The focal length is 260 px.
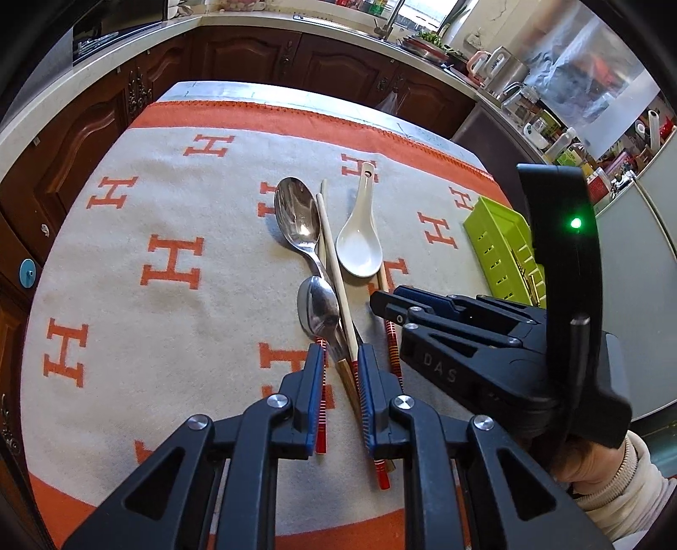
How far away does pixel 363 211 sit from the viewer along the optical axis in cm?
23.1

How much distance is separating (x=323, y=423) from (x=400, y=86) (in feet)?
3.494

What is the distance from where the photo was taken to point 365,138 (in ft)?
1.071

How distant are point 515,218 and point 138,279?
45.5cm

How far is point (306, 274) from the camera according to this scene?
0.637ft

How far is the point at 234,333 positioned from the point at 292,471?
0.312 ft

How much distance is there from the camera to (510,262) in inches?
9.31

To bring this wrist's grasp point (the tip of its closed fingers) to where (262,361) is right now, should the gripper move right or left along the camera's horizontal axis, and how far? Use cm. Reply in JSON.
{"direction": "left", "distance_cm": 4.7}

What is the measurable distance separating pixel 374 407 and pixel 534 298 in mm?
335

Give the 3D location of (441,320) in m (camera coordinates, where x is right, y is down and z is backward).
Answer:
(0.053, 0.017, -0.123)

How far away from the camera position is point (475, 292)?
0.255 m

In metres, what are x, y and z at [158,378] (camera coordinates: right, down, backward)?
(-0.109, 0.056, -0.124)

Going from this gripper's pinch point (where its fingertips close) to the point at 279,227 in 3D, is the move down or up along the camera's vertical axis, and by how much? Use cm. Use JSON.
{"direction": "up", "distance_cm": 8.1}

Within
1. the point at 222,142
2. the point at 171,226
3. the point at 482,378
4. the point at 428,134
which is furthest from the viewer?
the point at 428,134

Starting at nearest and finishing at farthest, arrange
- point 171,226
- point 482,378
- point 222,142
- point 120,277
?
1. point 482,378
2. point 120,277
3. point 171,226
4. point 222,142

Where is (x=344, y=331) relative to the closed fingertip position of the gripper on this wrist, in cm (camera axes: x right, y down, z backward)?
(0.5, -0.5, -4.6)

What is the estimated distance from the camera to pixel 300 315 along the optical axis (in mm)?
176

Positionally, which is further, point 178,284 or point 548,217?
point 178,284

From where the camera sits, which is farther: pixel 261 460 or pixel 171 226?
pixel 171 226

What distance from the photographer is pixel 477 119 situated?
0.777 metres

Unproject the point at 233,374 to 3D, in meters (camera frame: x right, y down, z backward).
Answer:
(-0.063, 0.053, -0.144)

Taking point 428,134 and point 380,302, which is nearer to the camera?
point 380,302

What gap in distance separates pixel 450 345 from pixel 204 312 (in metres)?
0.146

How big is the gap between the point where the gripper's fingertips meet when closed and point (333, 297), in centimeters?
5.7

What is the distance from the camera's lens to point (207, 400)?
13.1 centimetres

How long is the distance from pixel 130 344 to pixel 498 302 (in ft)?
0.804

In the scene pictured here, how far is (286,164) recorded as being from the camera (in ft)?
0.807
